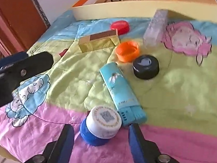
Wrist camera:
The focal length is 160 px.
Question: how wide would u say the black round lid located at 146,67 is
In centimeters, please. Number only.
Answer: 2.9

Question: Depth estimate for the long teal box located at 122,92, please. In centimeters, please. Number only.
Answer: 15.6

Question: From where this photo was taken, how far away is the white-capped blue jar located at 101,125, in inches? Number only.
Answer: 5.1

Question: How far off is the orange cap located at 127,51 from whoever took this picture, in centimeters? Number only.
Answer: 20.2

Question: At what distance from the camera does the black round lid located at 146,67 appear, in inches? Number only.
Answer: 6.5

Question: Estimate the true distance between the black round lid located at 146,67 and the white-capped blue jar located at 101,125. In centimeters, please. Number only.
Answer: 8.0

